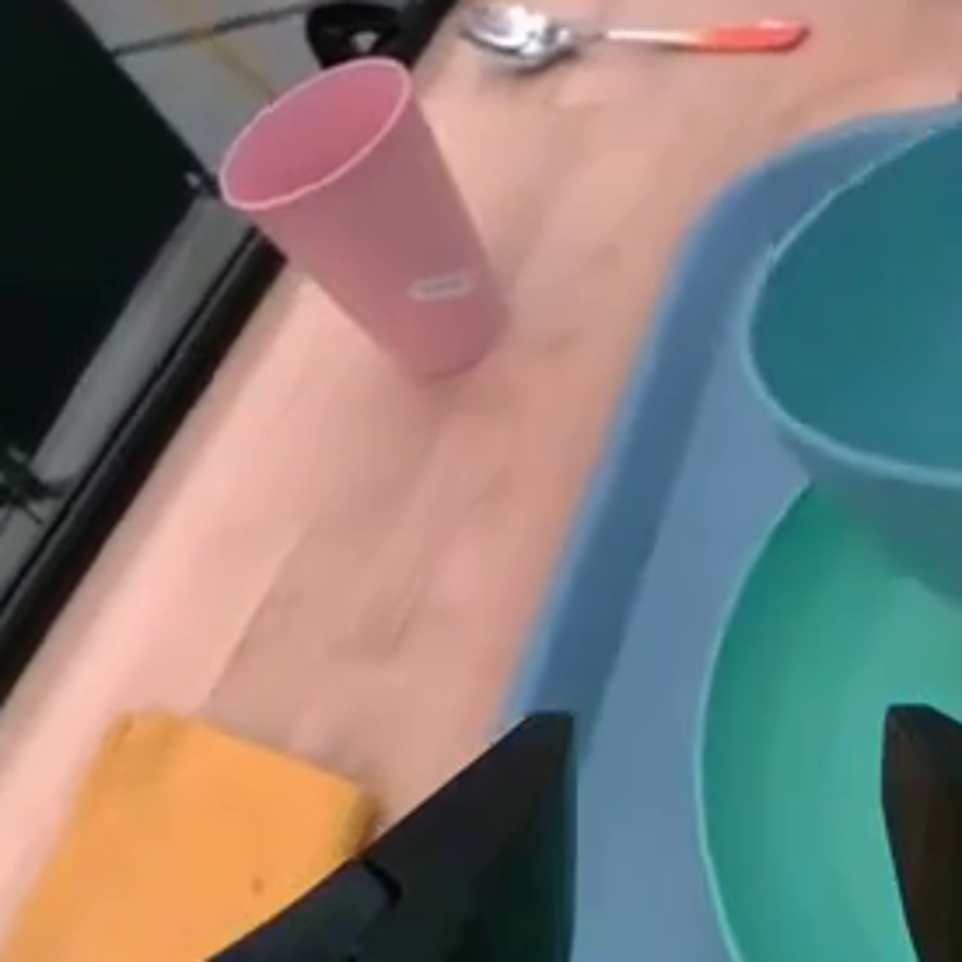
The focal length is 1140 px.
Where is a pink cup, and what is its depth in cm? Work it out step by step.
Pixel: (376, 260)
Edge pixels: (295, 88), (419, 377)
Span in the image = √((419 − 295)² + (377 − 88)²) = 314 px
Real span ≈ 12.3 cm
Depth = focal length × real span / span in the image = 1140 × 12.3 / 314 = 44.7 cm
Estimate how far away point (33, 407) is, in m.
2.396
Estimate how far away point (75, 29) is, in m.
2.460
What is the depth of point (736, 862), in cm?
27.2
